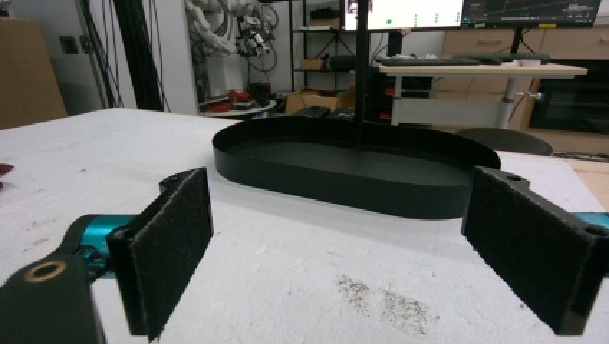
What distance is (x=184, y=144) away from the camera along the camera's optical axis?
43.2 centimetres

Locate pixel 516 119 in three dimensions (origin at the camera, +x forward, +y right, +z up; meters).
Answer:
(2.176, 1.490, 0.364)

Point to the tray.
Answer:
(345, 168)

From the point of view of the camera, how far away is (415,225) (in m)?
0.237

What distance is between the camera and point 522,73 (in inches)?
48.13

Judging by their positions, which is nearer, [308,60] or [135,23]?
[135,23]

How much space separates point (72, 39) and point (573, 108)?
10.535 ft

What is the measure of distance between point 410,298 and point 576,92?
2.586 meters

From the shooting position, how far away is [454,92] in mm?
2285

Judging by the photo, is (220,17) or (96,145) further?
(220,17)

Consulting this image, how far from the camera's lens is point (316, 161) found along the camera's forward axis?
360mm

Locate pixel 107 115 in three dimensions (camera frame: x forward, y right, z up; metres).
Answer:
(0.604, -0.384, 0.110)

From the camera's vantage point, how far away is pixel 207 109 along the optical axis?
253.9 centimetres

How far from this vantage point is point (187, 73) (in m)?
2.185

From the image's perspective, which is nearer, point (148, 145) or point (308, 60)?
point (148, 145)

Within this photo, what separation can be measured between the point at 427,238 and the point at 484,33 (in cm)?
239.3

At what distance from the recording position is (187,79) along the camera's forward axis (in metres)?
2.193

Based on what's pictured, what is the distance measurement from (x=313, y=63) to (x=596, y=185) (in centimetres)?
297.2
